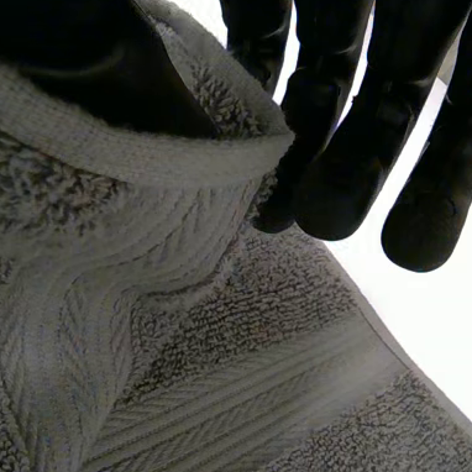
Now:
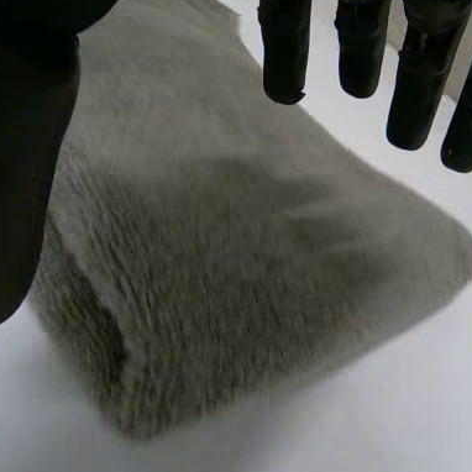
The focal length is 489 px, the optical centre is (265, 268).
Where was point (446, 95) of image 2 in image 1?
hidden
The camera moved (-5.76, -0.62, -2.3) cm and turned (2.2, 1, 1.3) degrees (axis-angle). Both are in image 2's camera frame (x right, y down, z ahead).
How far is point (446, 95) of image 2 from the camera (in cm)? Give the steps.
Match in image 1: hidden, so can't triangulate
Depth by eye ≈ 66.4 cm
